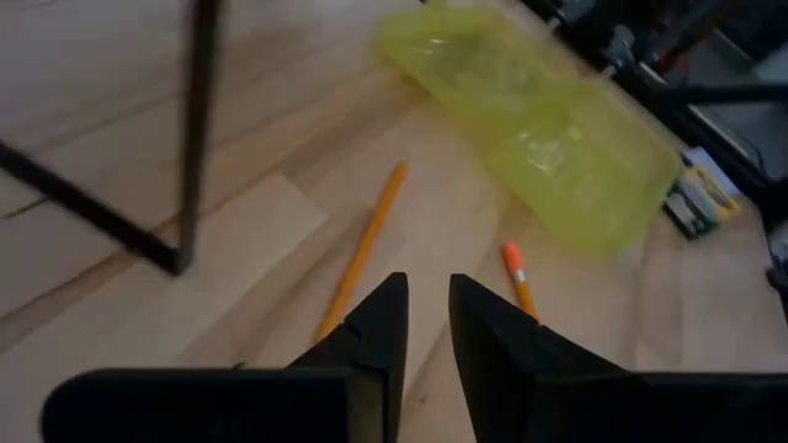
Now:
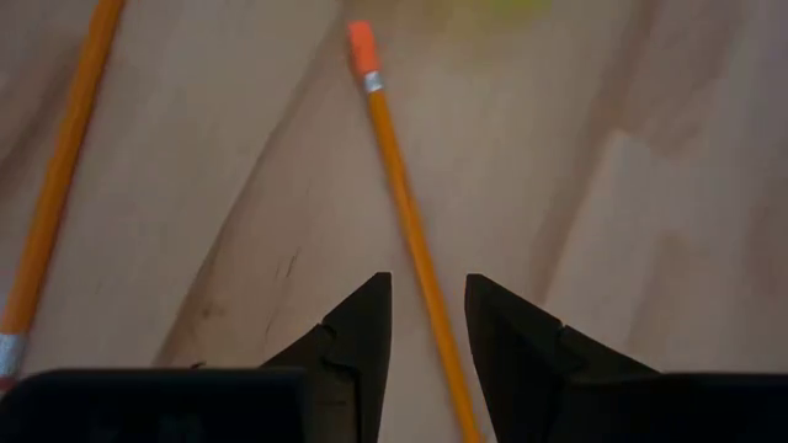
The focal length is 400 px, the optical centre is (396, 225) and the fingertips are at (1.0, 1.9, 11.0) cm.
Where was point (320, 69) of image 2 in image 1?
[487, 262]
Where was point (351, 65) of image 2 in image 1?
[505, 264]
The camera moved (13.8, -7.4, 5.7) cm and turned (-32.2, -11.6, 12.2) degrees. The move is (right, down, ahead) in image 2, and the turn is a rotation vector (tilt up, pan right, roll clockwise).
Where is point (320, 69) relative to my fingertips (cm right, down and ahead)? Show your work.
Match in image 1: (487, 262)
Lens distortion: small
Corrected for the turn = (487, 262) rotated by (32.2, 11.6, -12.2) degrees = (578, -21)
Parallax in x = 578 − 320 = 258 px
Pixels from centre = 578 − 396 = 182 px
Depth = (focal length × move right − pixels from centre × move ahead) ÷ parallax = (400 × 13.8 − 182 × 5.7) ÷ 258 = (5520 − 1037.4) ÷ 258 = 4482.6 ÷ 258 = 17.4 cm
Right of the camera = (x − centre x) × depth ÷ focal length = (320 − 396) × 17.4 ÷ 400 = -3.3 cm
Down from the camera = (y − centre y) × depth ÷ focal length = (69 − 225) × 17.4 ÷ 400 = -6.8 cm
Offset = (right, down, depth) − fingertips = (-3.3, -6.8, 17.4) − (1.0, 1.9, 11.0) = (-4.3, -8.7, 6.4) cm
Between the fingers? no
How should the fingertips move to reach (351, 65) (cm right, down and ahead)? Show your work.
Match in image 1: (505, 264)
Lens distortion: small
Corrected for the turn = (505, 264) rotated by (32.2, 11.6, -12.2) degrees = (602, -24)
Parallax in x = 602 − 351 = 251 px
Pixels from centre = 602 − 396 = 206 px
Depth = (focal length × move right − pixels from centre × move ahead) ÷ parallax = (400 × 13.8 − 206 × 5.7) ÷ 251 = (5520 − 1174.2) ÷ 251 = 4345.8 ÷ 251 = 17.3 cm
Right of the camera = (x − centre x) × depth ÷ focal length = (351 − 396) × 17.3 ÷ 400 = -1.9 cm
Down from the camera = (y − centre y) × depth ÷ focal length = (65 − 225) × 17.3 ÷ 400 = -6.9 cm
Offset = (right, down, depth) − fingertips = (-1.9, -6.9, 17.3) − (1.0, 1.9, 11.0) = (-2.9, -8.8, 6.3) cm
Between the fingers? no
